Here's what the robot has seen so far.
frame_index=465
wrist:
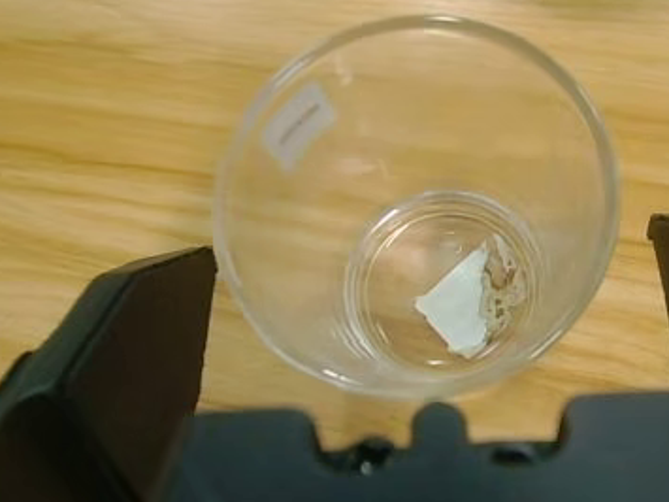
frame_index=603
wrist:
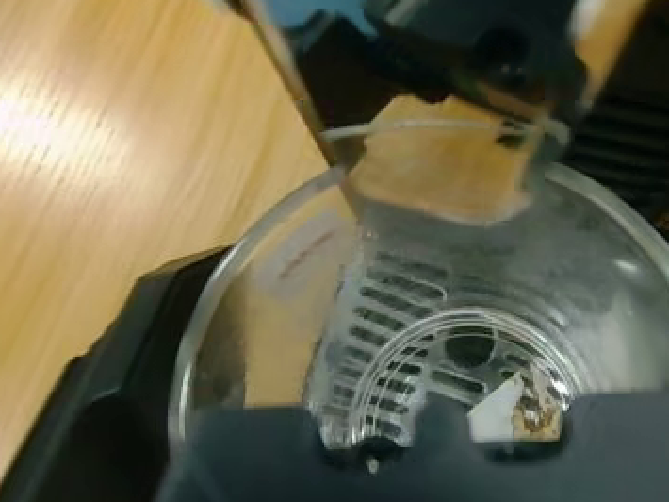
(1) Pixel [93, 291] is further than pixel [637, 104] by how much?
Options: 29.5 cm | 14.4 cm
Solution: 14.4 cm
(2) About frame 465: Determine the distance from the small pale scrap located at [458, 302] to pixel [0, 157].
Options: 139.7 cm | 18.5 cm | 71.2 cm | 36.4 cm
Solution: 18.5 cm
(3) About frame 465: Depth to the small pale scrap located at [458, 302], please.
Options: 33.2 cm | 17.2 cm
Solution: 17.2 cm
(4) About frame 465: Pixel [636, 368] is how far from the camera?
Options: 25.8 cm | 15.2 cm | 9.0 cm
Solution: 15.2 cm
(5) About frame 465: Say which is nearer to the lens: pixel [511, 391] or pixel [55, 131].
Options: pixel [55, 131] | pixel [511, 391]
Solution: pixel [511, 391]
